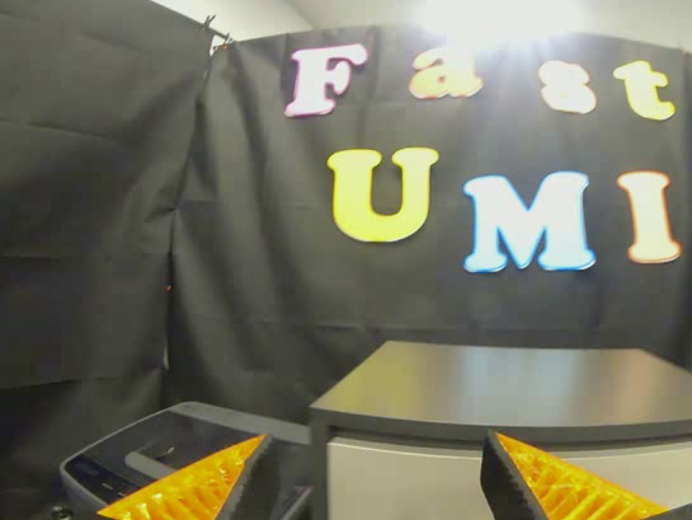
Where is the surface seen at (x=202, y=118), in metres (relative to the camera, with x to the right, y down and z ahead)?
(-0.282, -0.312, 0.731)

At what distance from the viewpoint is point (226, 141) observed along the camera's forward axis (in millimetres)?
715

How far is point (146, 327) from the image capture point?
0.649m

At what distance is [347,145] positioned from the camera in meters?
0.712

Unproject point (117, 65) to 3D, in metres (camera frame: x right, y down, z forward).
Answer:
(-0.524, -0.501, 0.733)

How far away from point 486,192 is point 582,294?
0.805 feet

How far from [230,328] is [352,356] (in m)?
0.208

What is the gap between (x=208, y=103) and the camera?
733 mm

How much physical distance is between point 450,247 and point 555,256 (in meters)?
0.173

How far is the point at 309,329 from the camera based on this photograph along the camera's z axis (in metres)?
0.653

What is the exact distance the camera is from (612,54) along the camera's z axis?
62.3 centimetres

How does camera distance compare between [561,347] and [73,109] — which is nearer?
[561,347]

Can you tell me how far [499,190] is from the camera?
0.644 meters

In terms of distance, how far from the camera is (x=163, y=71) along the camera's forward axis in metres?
0.746

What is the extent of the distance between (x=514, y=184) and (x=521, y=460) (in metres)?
0.615

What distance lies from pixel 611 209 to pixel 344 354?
0.519 metres

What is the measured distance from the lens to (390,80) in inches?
28.33

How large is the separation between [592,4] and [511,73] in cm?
231.4

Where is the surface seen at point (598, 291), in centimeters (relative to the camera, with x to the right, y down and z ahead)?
(39.8, 5.4, 57.0)
